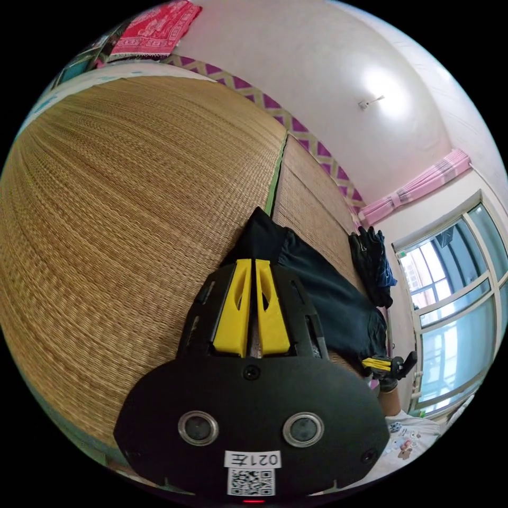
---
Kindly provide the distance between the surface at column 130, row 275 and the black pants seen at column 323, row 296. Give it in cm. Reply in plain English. I'd say 40.2 centimetres.
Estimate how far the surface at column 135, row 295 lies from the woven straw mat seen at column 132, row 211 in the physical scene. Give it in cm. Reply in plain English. Straight line: 11.2 centimetres.
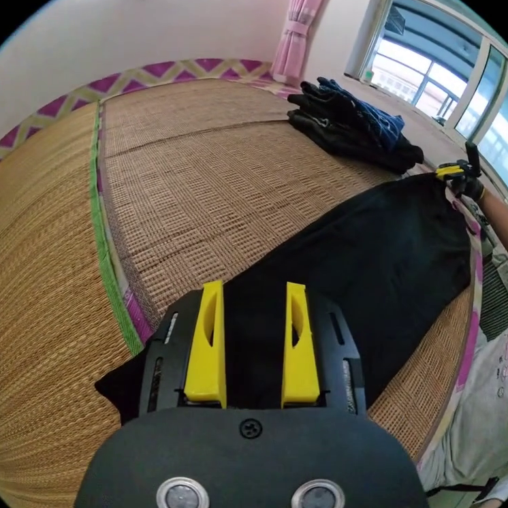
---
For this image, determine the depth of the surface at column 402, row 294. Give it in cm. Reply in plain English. Roughly 23.7 centimetres from the viewpoint.
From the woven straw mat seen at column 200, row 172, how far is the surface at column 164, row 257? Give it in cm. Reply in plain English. About 18.8 centimetres apart.
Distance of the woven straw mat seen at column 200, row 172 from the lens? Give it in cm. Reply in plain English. I'd estimate 33.2 centimetres.
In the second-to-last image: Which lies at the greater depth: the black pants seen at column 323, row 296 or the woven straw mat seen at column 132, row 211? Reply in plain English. The more distant is the black pants.
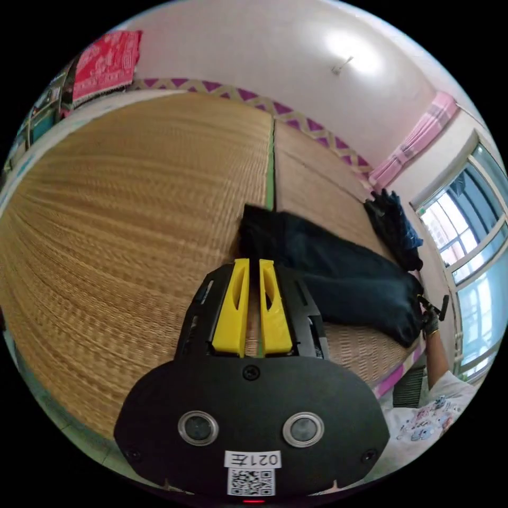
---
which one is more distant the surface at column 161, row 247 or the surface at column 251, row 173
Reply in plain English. Probably the surface at column 251, row 173.
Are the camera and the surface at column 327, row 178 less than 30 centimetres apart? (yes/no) no
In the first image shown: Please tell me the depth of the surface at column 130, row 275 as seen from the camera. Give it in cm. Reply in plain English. The depth is 13.4 centimetres.
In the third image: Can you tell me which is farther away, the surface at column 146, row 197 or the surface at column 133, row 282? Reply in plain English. The surface at column 146, row 197 is more distant.
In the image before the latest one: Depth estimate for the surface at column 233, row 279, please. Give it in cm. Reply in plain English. About 21.2 centimetres from the camera.
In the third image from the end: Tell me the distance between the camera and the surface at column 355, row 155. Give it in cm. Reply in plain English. Roughly 140.5 centimetres from the viewpoint.
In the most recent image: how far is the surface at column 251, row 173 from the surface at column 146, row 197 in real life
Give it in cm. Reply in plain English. Just about 26.4 centimetres.
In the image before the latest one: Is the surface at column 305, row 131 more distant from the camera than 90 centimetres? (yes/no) no
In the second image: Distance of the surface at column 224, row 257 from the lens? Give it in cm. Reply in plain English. Its depth is about 23.5 centimetres.
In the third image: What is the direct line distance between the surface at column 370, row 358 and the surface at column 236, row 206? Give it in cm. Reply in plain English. About 46.5 centimetres, straight-line.
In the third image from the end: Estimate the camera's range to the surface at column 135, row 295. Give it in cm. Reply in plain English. It's 13.0 centimetres away.
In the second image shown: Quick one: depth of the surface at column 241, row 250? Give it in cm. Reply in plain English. 24.5 centimetres or so.
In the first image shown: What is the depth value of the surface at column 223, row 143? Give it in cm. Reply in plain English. Depth: 35.0 centimetres.
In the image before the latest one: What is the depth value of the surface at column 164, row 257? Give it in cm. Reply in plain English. About 22.0 centimetres from the camera.
